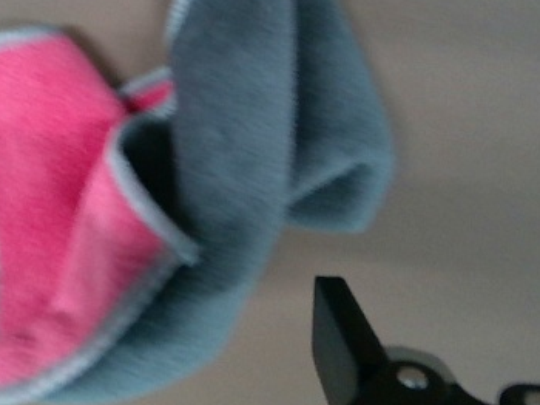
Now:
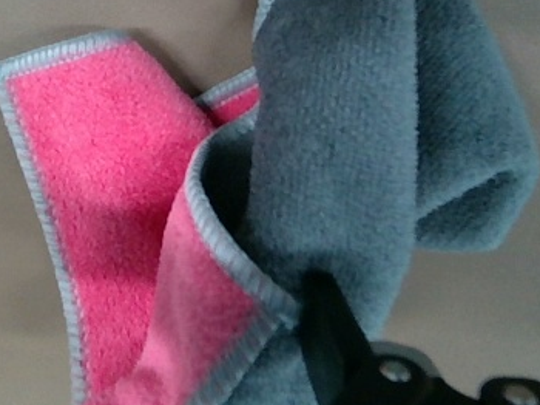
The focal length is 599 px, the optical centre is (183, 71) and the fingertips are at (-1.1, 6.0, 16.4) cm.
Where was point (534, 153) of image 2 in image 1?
[388, 150]
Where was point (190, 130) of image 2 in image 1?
[108, 114]
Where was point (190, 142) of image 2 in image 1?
[107, 125]
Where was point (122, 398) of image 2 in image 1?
[33, 329]
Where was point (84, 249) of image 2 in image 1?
[7, 211]
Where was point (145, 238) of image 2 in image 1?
[61, 204]
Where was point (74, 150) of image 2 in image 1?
[7, 124]
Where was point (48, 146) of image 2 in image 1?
out of view
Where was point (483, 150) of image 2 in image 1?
[344, 144]
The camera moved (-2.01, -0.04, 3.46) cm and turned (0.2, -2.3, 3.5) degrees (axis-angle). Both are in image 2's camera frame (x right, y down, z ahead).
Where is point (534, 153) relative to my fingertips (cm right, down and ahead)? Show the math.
Same point in image 1: (388, 150)
Lens distortion: small
With the camera's turn undone = (388, 150) rotated by (-0.2, 2.3, -3.5) degrees = (420, 140)
Parallax in x = 420 - 534 = -114 px
Pixels from centre = 420 - 183 = 237 px
Depth = (focal length · move right - pixels from centre · move ahead) / parallax = (599 · (-2.01) - 237 · 3.46) / (-114) = (-1203.99 - 820.02) / (-114) = -2024.01 / (-114) = 17.8 cm
Right of the camera = (x - centre x) · depth / focal length = (534 - 183) · 17.8 / 599 = 10.4 cm
Down from the camera = (y - centre y) · depth / focal length = (153 - 71) · 17.8 / 599 = 2.4 cm
From the fingertips = (right, down, depth) - fingertips = (10.4, 2.4, 17.8) - (-1.1, 6.0, 16.4) = (11.5, -3.6, 1.4) cm
Would the fingertips close on that exact spot? no
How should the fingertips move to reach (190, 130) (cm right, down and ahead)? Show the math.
Same point in image 1: (108, 114)
Lens distortion: small
With the camera's turn undone = (108, 114) rotated by (-0.2, 2.3, -3.5) degrees = (135, 120)
Parallax in x = 135 - 190 = -55 px
Pixels from centre = 135 - 183 = -48 px
Depth = (focal length · move right - pixels from centre · move ahead) / parallax = (599 · (-2.01) - (-48) · 3.46) / (-55) = (-1203.99 - (-166.08)) / (-55) = -1037.91 / (-55) = 18.9 cm
Right of the camera = (x - centre x) · depth / focal length = (190 - 183) · 18.9 / 599 = 0.2 cm
Down from the camera = (y - centre y) · depth / focal length = (130 - 71) · 18.9 / 599 = 1.9 cm
From the fingertips = (right, down, depth) - fingertips = (0.2, 1.9, 18.9) - (-1.1, 6.0, 16.4) = (1.3, -4.1, 2.5) cm
Would the fingertips close on that exact spot? no
